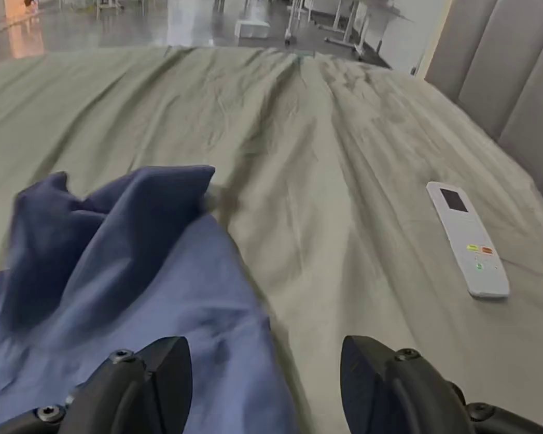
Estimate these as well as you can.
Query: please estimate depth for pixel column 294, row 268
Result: 211 millimeters
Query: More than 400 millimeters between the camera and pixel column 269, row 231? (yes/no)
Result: No
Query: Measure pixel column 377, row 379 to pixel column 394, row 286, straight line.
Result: 149 millimeters
